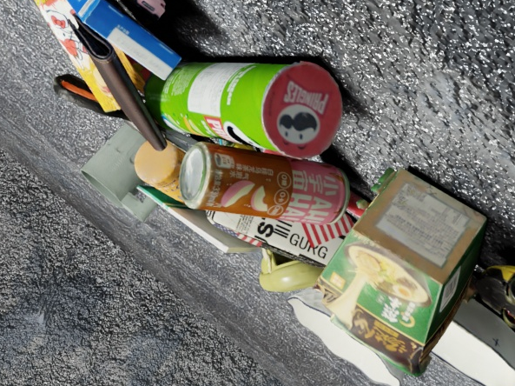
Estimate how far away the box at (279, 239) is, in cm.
85.5
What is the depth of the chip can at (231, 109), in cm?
68.6
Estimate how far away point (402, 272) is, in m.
0.582
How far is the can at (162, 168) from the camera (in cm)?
100.7
